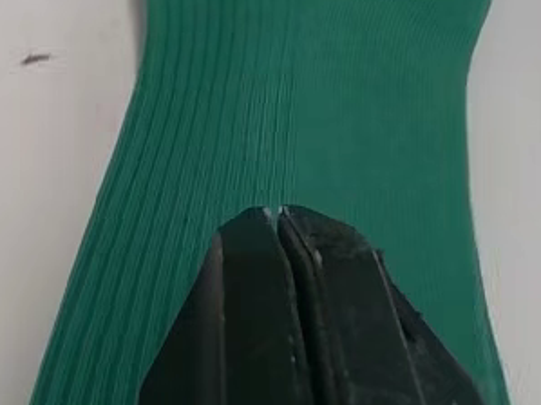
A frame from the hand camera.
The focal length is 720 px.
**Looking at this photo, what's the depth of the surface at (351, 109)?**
0.143m.

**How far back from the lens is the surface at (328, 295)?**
0.070m.

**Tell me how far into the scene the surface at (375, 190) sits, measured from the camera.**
0.132m.

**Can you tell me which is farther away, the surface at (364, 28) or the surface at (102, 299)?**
The surface at (364, 28).

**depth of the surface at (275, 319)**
0.068m.

